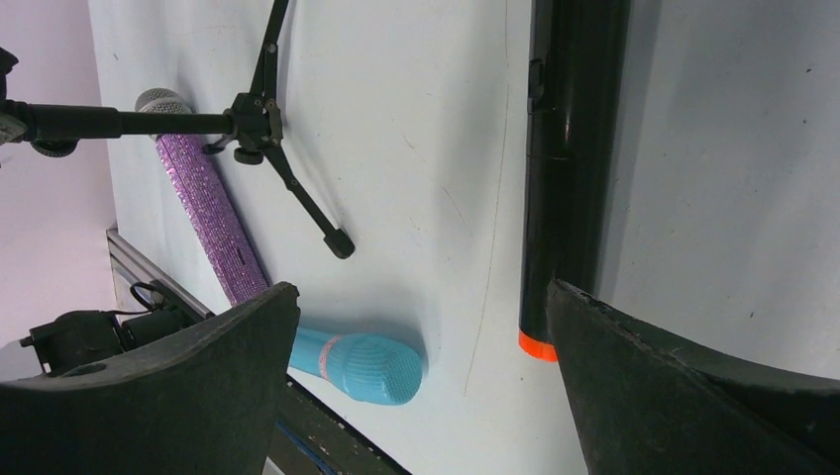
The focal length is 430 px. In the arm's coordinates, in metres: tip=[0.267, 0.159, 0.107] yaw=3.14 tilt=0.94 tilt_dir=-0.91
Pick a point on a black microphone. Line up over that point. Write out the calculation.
Black microphone: at (571, 147)
Spot straight below the gripper: (516, 254)
Error right in the picture ~ 0.025 m
Error up in the picture ~ 0.049 m
Picture right, in the arm's axes = (cos(yaw), sin(yaw)) = (cos(3.14), sin(3.14)) = (-1.000, 0.002)
Picture up, in the arm's axes = (-sin(yaw), cos(yaw)) = (-0.002, -1.000)
Move = error right * picture right + error up * picture up = 0.025 * (-1.000, 0.002) + 0.049 * (-0.002, -1.000) = (-0.025, -0.049) m
Goal = tip + move = (0.267, 0.159) + (-0.025, -0.049) = (0.242, 0.110) m
Length of the move = sqrt((-0.025)**2 + (-0.049)**2) = 0.055 m
Lined up to begin with (within 0.02 m)? 0.055 >= 0.02, so no
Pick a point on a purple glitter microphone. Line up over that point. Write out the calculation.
Purple glitter microphone: at (208, 213)
Spot straight below the gripper: (516, 254)
Error right in the picture ~ -0.307 m
Error up in the picture ~ -0.004 m
Picture right, in the arm's axes = (cos(yaw), sin(yaw)) = (cos(3.14), sin(3.14)) = (-1.000, 0.002)
Picture up, in the arm's axes = (-sin(yaw), cos(yaw)) = (-0.002, -1.000)
Move = error right * picture right + error up * picture up = -0.307 * (-1.000, 0.002) + (-0.004) * (-0.002, -1.000) = (0.307, 0.003) m
Goal = tip + move = (0.267, 0.159) + (0.307, 0.003) = (0.574, 0.162) m
Length of the move = sqrt(0.307**2 + 0.003**2) = 0.307 m
Lined up to begin with (within 0.02 m)? 0.307 >= 0.02, so no
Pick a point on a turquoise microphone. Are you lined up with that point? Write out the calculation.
Turquoise microphone: at (367, 366)
Spot straight below the gripper: (516, 254)
Error right in the picture ~ -0.094 m
Error up in the picture ~ -0.084 m
Picture right, in the arm's axes = (cos(yaw), sin(yaw)) = (cos(3.14), sin(3.14)) = (-1.000, 0.002)
Picture up, in the arm's axes = (-sin(yaw), cos(yaw)) = (-0.002, -1.000)
Move = error right * picture right + error up * picture up = -0.094 * (-1.000, 0.002) + (-0.084) * (-0.002, -1.000) = (0.094, 0.084) m
Goal = tip + move = (0.267, 0.159) + (0.094, 0.084) = (0.361, 0.243) m
Length of the move = sqrt(0.094**2 + 0.084**2) = 0.126 m
Lined up (within 0.02 m)? 0.126 >= 0.02, so no
